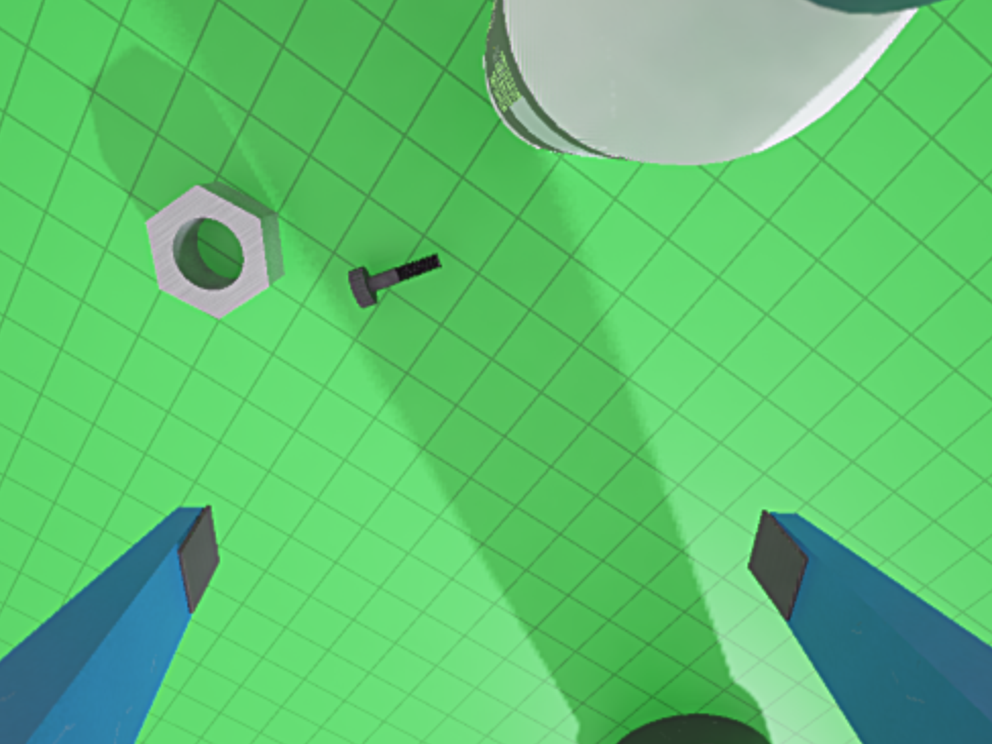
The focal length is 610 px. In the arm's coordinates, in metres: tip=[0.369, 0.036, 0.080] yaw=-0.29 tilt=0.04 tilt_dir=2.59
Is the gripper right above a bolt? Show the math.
Bolt: at (388, 278)
Going straight down, the gripper lands at: (474, 348)
Gap right in the image: about -0.030 m
Gap up in the image: about 0.028 m
Image right, in the arm's axes = (cos(yaw), sin(yaw)) = (cos(-0.29), sin(-0.29)) = (0.958, -0.286)
Image up, in the arm's axes = (-sin(yaw), cos(yaw)) = (0.286, 0.958)
Move = gap right * image right + gap up * image up = -0.030 * (0.958, -0.286) + 0.028 * (0.286, 0.958) = (-0.021, 0.035) m
Goal = tip + move = (0.369, 0.036) + (-0.021, 0.035) = (0.348, 0.071) m
Distance to move = sqrt((-0.021)^2 + 0.035^2) = 0.041 m
Lined up (within 0.02 m)? 0.041 >= 0.02, so no
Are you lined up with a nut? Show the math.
Nut: at (186, 255)
Going straight down, the gripper lands at: (474, 348)
Gap right in the image: about -0.102 m
Gap up in the image: about 0.035 m
Image right, in the arm's axes = (cos(yaw), sin(yaw)) = (cos(-0.29), sin(-0.29)) = (0.958, -0.286)
Image up, in the arm's axes = (-sin(yaw), cos(yaw)) = (0.286, 0.958)
Move = gap right * image right + gap up * image up = -0.102 * (0.958, -0.286) + 0.035 * (0.286, 0.958) = (-0.088, 0.063) m
Goal = tip + move = (0.369, 0.036) + (-0.088, 0.063) = (0.281, 0.099) m
Distance to move = sqrt((-0.088)^2 + 0.063^2) = 0.108 m
Lined up (within 0.02 m)? 0.108 >= 0.02, so no
